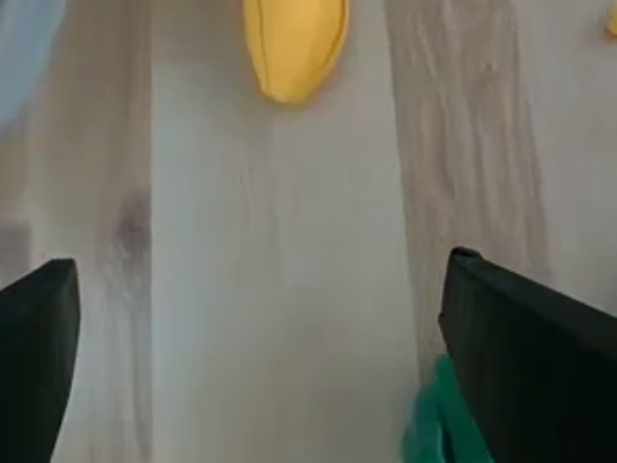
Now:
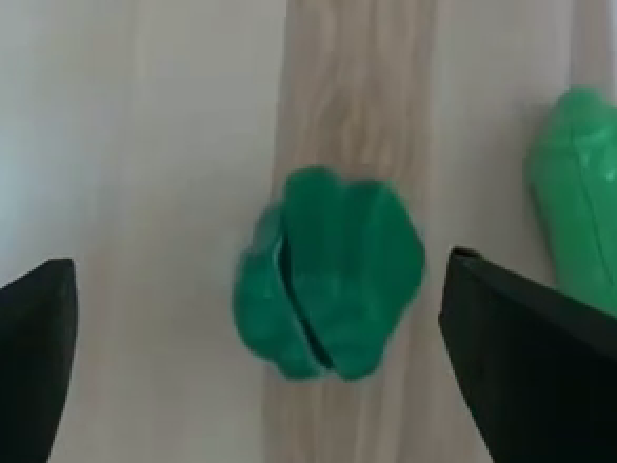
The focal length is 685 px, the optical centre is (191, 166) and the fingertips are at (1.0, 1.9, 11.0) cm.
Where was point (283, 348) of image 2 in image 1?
out of view
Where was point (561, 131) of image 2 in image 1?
out of view
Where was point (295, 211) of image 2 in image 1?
[449, 400]
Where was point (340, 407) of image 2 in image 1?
out of view
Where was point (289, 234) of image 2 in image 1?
[447, 423]
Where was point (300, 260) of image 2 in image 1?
[462, 449]
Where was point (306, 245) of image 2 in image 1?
[464, 433]
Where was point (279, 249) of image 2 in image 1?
[441, 439]
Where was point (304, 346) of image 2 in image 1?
out of view
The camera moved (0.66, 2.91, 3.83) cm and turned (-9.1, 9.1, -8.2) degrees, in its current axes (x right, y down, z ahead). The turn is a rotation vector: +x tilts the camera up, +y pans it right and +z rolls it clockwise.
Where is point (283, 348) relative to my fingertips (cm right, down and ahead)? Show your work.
Same point in image 1: out of view, so can't triangulate
Depth by eye ≈ 14.9 cm
Right of the camera = (x - centre x) × depth / focal length = (283 - 191) × 14.9 / 685 = 2.0 cm
Down from the camera = (y - centre y) × depth / focal length = (348 - 166) × 14.9 / 685 = 4.0 cm
From the fingertips = (right, down, depth) - fingertips = (2.0, 4.0, 14.9) - (1.0, 1.9, 11.0) = (1.0, 2.1, 3.9) cm
Between the fingers? no
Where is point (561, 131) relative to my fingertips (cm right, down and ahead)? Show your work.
Same point in image 1: out of view, so can't triangulate
Depth by eye ≈ 19.0 cm
Right of the camera = (x - centre x) × depth / focal length = (561 - 191) × 19.0 / 685 = 10.3 cm
Down from the camera = (y - centre y) × depth / focal length = (131 - 166) × 19.0 / 685 = -1.0 cm
From the fingertips = (right, down, depth) - fingertips = (10.3, -1.0, 19.0) - (1.0, 1.9, 11.0) = (9.3, -2.9, 8.0) cm
Between the fingers? no
